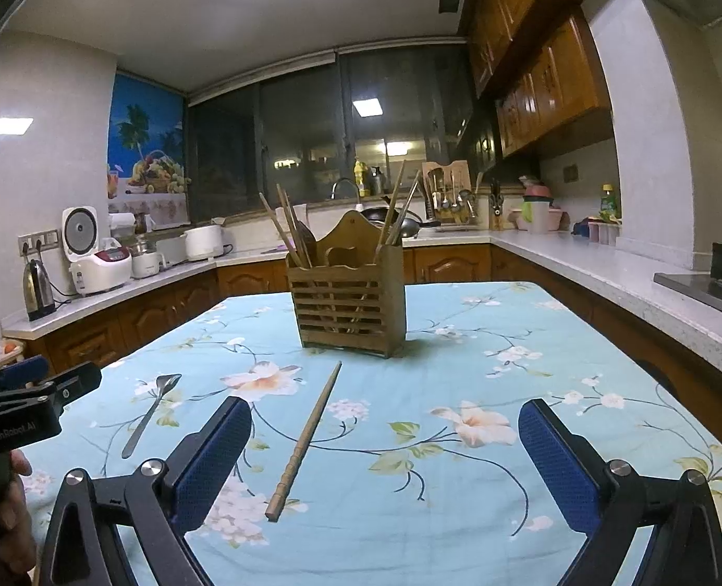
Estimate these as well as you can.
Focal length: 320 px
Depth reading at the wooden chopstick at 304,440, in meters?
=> About 0.247 m
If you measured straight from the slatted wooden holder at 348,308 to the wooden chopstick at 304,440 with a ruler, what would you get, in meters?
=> About 0.194 m
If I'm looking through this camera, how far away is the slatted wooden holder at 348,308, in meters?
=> About 0.407 m
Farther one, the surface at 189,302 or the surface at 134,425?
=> The surface at 189,302
